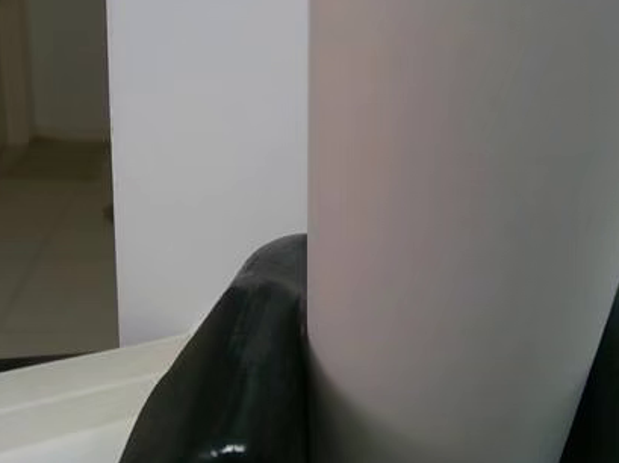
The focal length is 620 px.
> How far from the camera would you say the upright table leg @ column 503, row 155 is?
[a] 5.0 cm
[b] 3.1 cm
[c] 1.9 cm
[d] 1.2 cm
a
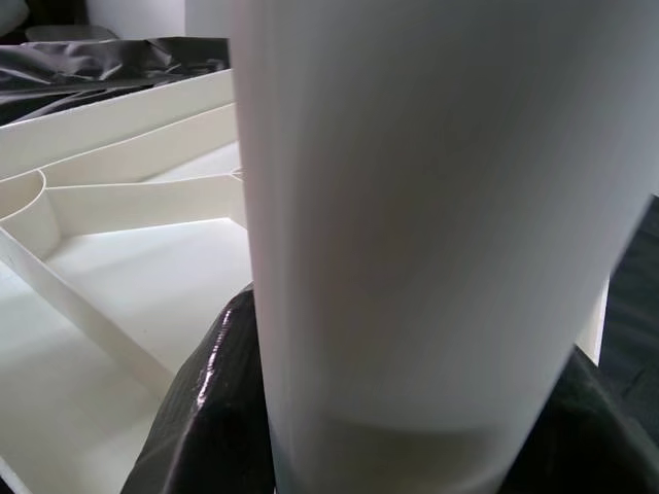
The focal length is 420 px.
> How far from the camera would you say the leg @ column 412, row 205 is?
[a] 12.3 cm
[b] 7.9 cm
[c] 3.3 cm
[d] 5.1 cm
d
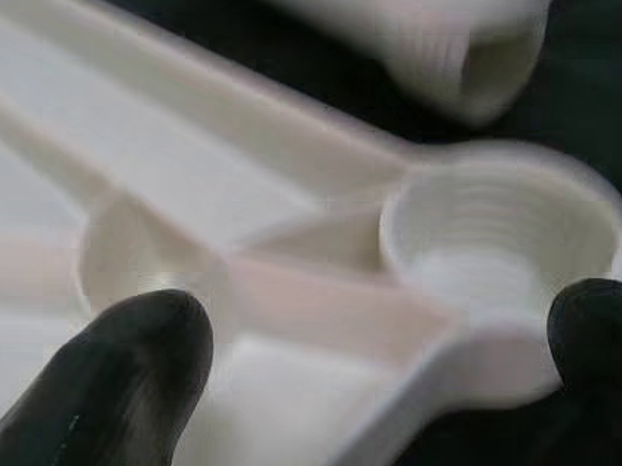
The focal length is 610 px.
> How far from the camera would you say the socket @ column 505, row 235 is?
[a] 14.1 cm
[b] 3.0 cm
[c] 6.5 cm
a
